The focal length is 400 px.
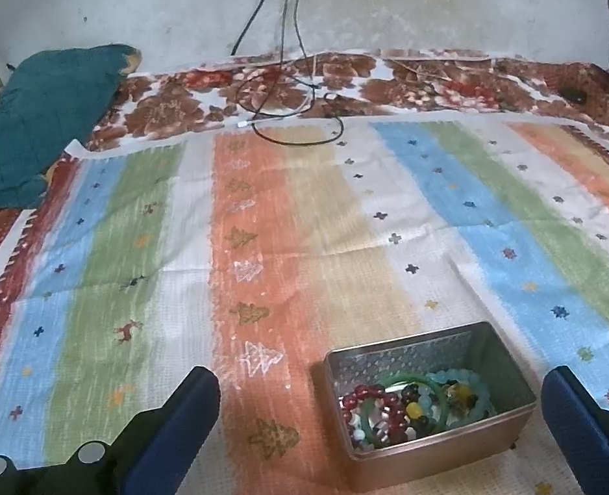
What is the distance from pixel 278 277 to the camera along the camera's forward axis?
0.45 meters

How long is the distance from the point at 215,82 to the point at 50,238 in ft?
2.00

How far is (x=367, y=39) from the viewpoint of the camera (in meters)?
1.03

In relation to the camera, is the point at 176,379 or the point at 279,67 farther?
the point at 279,67

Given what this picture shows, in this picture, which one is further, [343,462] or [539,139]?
[539,139]

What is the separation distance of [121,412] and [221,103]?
2.440 ft

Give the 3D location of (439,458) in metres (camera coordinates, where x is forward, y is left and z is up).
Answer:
(0.242, -0.090, -0.150)

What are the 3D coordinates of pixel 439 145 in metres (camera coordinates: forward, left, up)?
(0.725, -0.257, 0.201)

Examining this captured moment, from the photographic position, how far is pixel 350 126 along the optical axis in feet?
2.59

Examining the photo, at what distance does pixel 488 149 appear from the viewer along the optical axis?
722 mm

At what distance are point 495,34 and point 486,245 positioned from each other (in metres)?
0.94

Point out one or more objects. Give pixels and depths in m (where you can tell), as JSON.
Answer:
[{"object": "teal pillow", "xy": [29, 132]}, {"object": "striped cloth", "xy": [276, 236], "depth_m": 0.510}, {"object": "small metal box", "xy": [373, 466], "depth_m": 0.230}]

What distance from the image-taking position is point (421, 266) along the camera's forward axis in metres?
0.45

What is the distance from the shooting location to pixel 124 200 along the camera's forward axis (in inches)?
23.65

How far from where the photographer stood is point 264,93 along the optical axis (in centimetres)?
91.7

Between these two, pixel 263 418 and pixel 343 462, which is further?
pixel 263 418

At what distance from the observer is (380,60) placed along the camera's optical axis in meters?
1.01

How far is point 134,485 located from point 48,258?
553 mm
